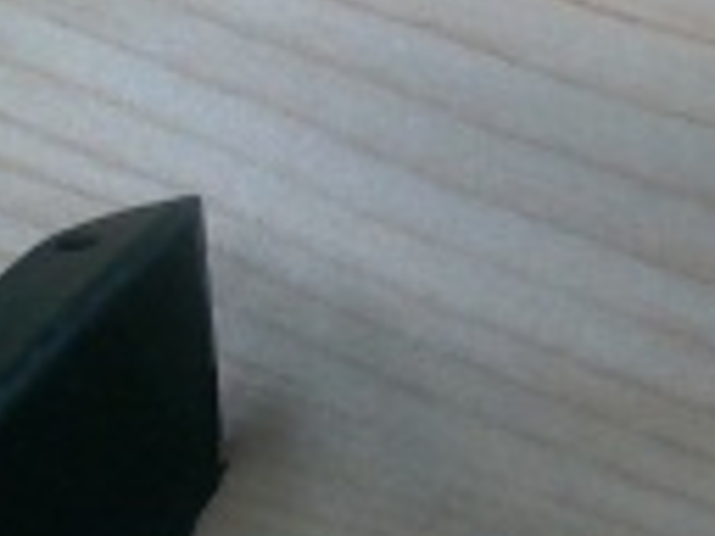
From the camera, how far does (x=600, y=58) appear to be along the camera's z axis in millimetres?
116

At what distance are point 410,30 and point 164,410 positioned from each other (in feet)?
0.172

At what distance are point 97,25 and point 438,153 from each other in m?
0.038

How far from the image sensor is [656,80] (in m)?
0.114

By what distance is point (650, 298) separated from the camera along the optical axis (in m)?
0.104

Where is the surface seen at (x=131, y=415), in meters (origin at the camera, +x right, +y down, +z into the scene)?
(-0.014, 0.009, 0.080)

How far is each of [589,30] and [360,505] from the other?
5.1cm

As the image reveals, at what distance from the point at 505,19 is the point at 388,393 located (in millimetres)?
40

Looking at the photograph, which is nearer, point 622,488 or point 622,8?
point 622,488

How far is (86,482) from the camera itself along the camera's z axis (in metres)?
0.076

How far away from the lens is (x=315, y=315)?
109 mm

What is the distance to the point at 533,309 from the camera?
10.6 centimetres

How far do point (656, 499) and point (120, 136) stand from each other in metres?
0.061

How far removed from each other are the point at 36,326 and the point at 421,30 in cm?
6.0

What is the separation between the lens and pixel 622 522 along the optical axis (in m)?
0.097

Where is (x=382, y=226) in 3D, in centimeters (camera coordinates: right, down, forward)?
(0.3, -0.4, 11.2)

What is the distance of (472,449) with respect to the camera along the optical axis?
0.102 m

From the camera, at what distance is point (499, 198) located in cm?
11.1

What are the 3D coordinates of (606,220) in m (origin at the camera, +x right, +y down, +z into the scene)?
(0.023, -0.004, 0.108)
